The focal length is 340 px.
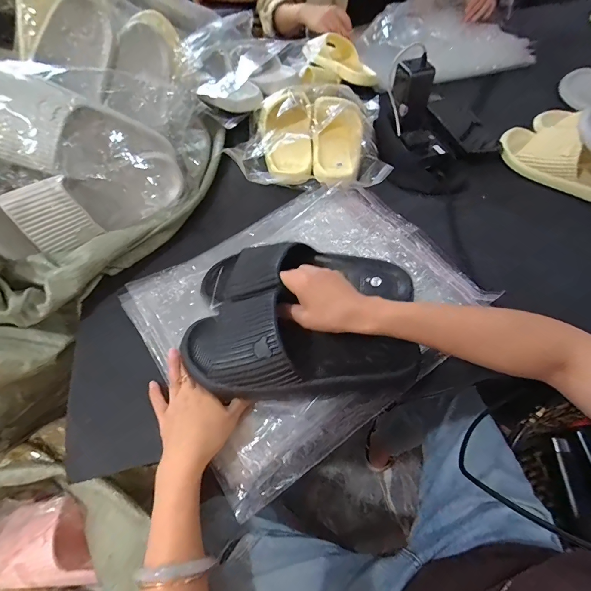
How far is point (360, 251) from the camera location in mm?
517

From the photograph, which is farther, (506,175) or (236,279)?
(506,175)

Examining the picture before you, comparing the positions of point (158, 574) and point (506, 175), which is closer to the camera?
point (158, 574)

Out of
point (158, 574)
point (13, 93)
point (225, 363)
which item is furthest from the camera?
point (13, 93)

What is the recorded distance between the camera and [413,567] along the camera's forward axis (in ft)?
1.56

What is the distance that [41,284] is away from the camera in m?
0.46

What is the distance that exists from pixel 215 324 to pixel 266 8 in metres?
1.09

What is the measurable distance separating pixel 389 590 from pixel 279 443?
0.29m

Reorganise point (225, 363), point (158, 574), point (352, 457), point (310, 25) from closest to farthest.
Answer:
point (158, 574) < point (225, 363) < point (310, 25) < point (352, 457)

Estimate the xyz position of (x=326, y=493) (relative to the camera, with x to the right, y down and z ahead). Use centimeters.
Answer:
(9.4, 59.6, 102.2)

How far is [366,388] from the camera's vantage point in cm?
37.4

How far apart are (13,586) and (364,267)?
25.05 inches

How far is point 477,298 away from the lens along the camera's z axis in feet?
1.49

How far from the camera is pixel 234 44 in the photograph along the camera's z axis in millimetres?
703

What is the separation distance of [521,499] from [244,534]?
45.2 cm

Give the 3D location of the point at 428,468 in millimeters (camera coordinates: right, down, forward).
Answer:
(235, 306, 599)

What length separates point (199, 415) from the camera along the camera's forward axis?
352 mm

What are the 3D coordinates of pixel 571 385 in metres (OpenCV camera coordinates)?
(0.264, 0.086, 0.324)

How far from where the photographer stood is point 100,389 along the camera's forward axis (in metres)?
0.43

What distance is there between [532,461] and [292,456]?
2.628 ft

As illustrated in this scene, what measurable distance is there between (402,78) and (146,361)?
628 millimetres

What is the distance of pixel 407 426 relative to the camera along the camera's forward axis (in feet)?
2.57

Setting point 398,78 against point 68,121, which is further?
point 398,78
